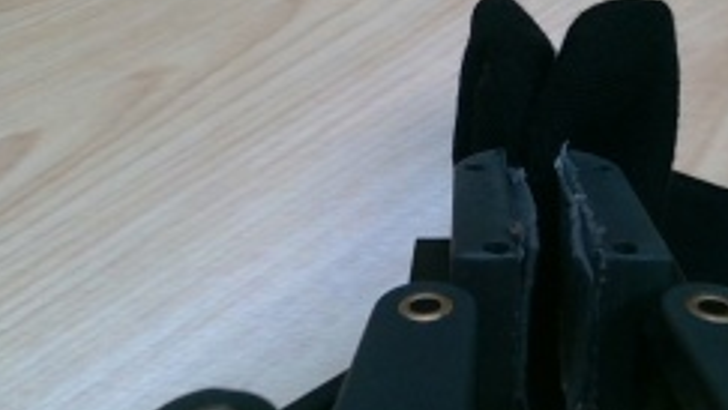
<question>I want the one farther from the camera, the point at (235, 181) or the black sock located at (567, 94).</question>
<answer>The point at (235, 181) is further.</answer>
<question>I want the one farther from the camera, the point at (196, 309) or the point at (501, 70).</question>
<answer>The point at (196, 309) is further.</answer>
<question>I want the one farther from the camera, the point at (522, 49) or the point at (708, 175).</question>
<answer>The point at (708, 175) is further.</answer>
<question>I want the one farther from the camera, the point at (151, 43) or the point at (73, 249).</question>
<answer>The point at (151, 43) is further.</answer>
<question>How far is it from the point at (151, 43) over to the point at (235, 181) in centimetres?</question>
<answer>Straight line: 5.7 centimeters.</answer>
